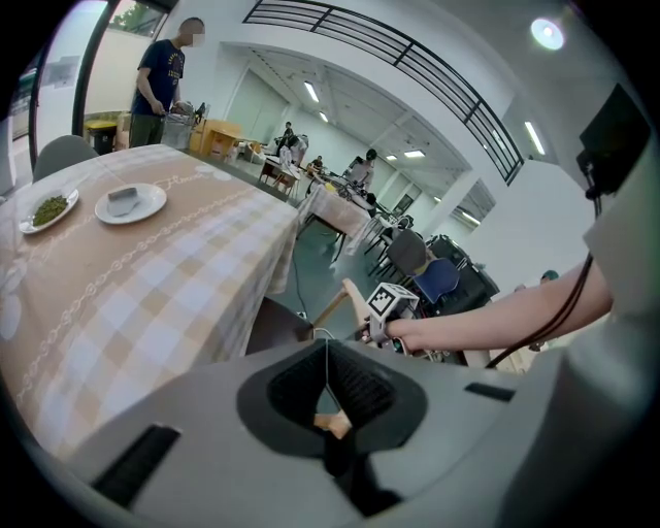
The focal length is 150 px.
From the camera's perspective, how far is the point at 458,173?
276.3 cm

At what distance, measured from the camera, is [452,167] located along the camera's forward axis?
2.734 metres

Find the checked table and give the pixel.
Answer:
(155, 285)

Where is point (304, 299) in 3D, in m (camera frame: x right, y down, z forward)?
(-0.166, 0.281, 1.215)

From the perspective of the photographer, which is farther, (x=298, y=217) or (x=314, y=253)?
(x=314, y=253)

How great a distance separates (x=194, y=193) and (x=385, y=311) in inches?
20.04

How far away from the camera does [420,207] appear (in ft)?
15.037

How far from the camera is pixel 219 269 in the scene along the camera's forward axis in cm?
21.1

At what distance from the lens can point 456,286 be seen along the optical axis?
168.5cm

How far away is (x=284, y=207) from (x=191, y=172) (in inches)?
12.43

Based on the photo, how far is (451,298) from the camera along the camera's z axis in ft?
5.516

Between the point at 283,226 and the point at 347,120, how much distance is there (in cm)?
544.2

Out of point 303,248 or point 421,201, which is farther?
point 421,201

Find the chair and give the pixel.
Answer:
(275, 324)

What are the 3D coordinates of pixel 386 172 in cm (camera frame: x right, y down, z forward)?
(206.6, -313.1, 466.6)

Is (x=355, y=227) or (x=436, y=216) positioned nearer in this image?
(x=355, y=227)

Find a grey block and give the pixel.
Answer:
(121, 197)

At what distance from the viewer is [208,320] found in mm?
157

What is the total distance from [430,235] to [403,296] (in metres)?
3.065

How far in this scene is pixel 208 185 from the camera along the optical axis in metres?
0.345
